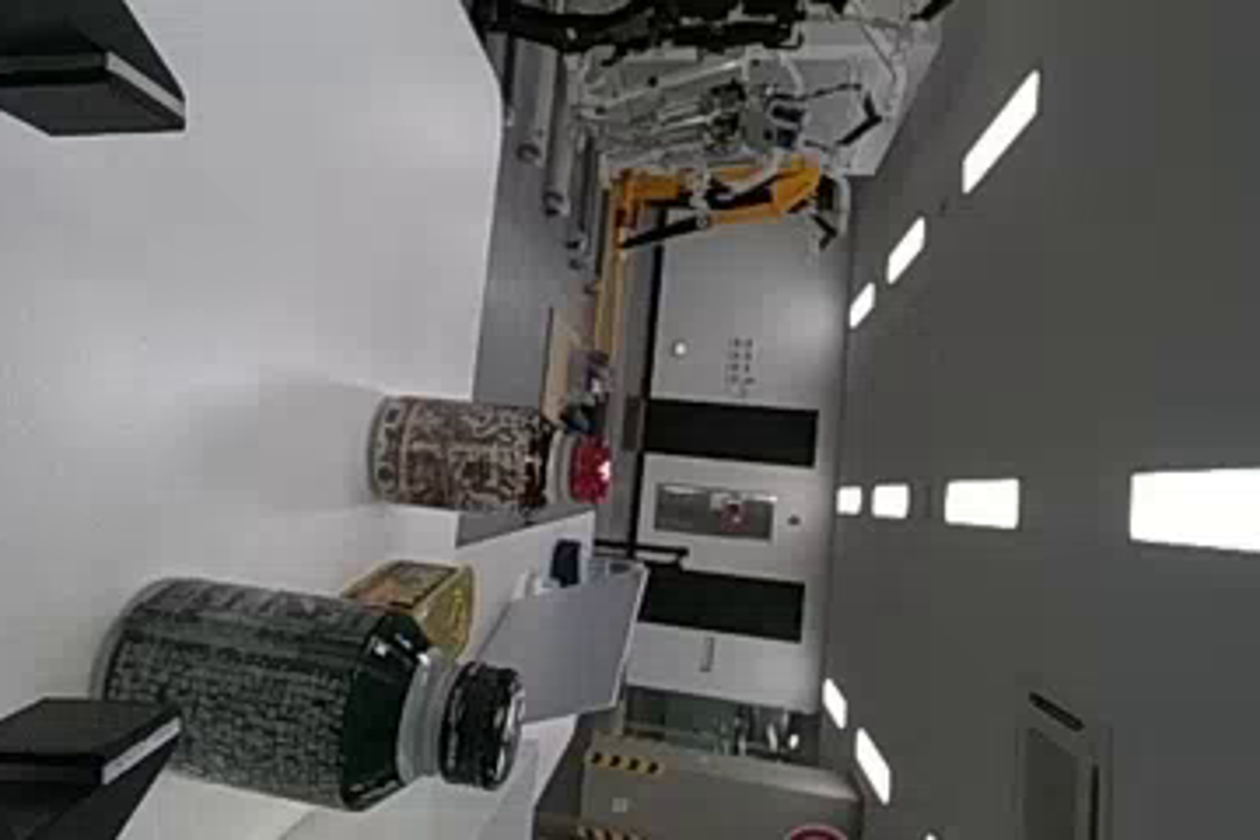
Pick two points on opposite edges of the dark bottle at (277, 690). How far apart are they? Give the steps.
True span ≈ 13.9 cm
Opposite edges: (105, 652), (515, 743)
Apparent span = √((515 − 105)² + (743 − 652)²) = 420 px
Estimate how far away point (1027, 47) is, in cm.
484.6
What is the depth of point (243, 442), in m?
0.318
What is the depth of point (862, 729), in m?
7.566
